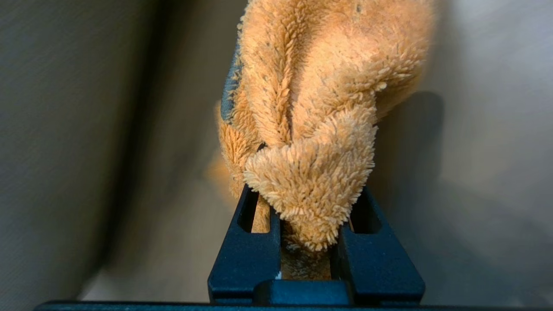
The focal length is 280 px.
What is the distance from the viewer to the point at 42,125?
18.7cm

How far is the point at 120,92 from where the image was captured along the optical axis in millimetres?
229

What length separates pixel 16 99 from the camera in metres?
0.17

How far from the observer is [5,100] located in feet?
0.53

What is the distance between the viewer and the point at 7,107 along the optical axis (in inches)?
6.49

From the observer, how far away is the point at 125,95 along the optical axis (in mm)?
234

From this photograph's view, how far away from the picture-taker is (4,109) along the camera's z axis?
0.538ft
